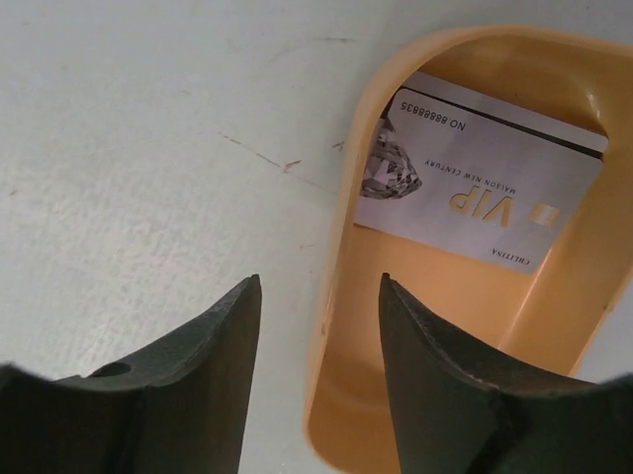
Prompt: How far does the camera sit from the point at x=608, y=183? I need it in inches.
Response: From the viewpoint of this photo, the point at x=608, y=183 is 6.2 inches away.

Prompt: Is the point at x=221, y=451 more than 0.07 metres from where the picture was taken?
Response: yep

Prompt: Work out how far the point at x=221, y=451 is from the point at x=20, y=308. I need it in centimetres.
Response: The actual distance between the point at x=221, y=451 and the point at x=20, y=308 is close to 16.4 centimetres.

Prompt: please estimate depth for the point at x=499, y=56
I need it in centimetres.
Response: From the viewpoint of this photo, the point at x=499, y=56 is 14.6 centimetres away.

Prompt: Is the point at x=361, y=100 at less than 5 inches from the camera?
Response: nope

